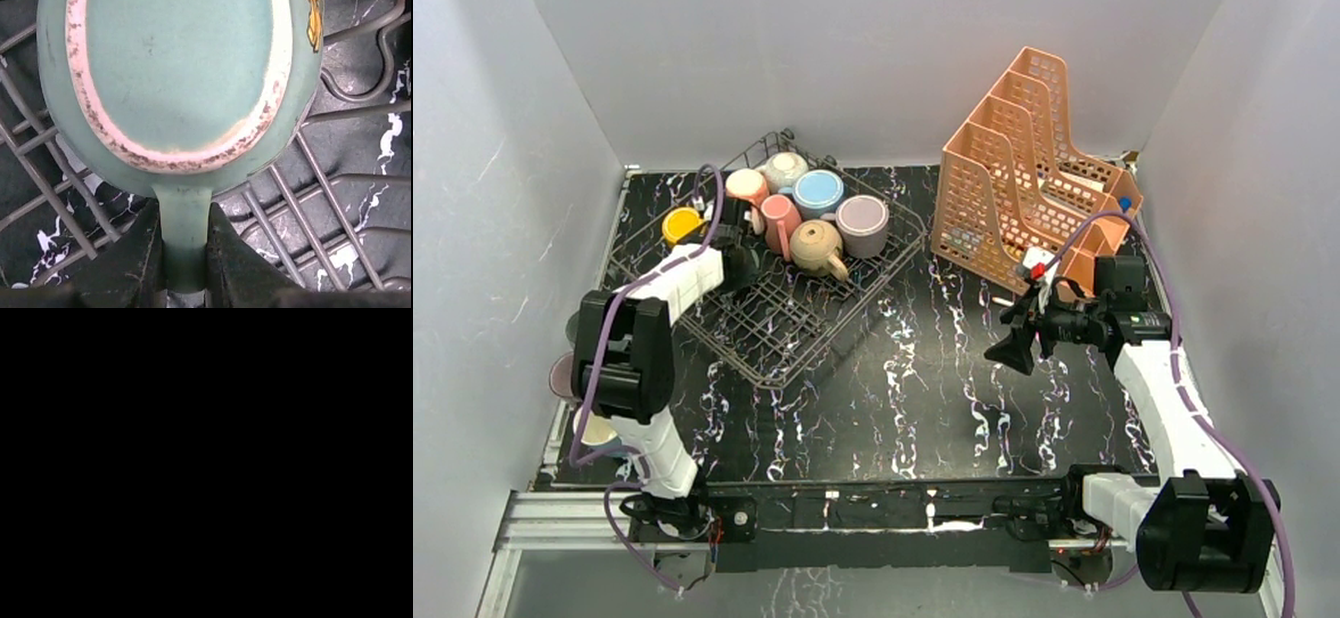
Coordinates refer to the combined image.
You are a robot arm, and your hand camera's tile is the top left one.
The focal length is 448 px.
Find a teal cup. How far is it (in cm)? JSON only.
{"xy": [183, 28], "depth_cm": 9.5}
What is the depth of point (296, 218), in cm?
19.4
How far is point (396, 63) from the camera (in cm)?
18.1
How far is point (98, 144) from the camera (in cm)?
10.7
